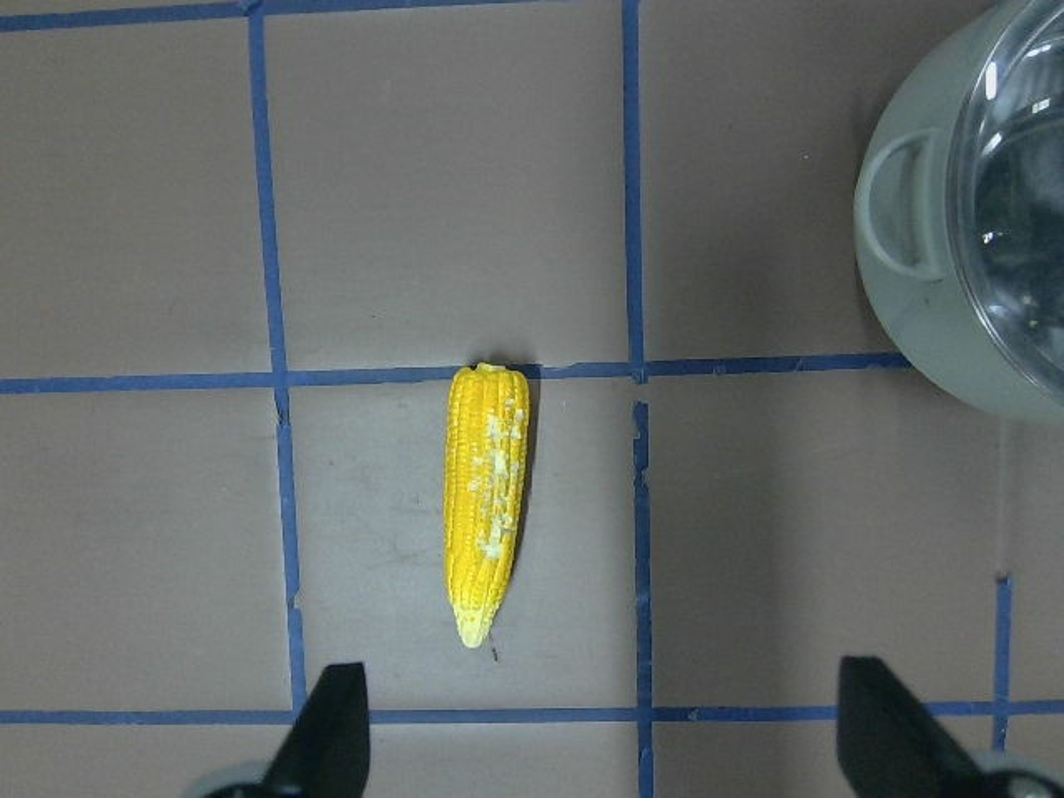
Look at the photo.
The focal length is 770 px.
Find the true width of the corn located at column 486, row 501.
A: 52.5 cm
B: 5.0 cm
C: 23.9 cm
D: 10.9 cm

B

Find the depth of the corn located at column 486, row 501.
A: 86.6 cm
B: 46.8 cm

B

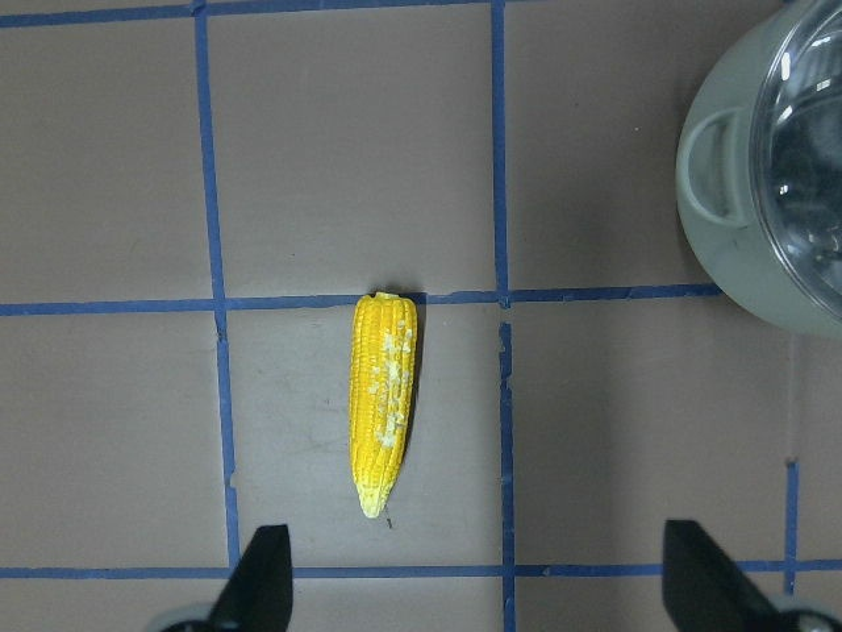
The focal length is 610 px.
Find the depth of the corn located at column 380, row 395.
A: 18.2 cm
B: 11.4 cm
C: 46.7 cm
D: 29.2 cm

C

